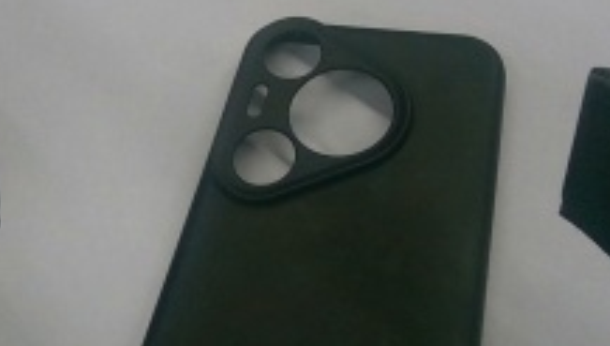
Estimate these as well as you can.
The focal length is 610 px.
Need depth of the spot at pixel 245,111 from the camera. About 175 millimetres
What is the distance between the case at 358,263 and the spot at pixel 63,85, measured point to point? About 123 millimetres
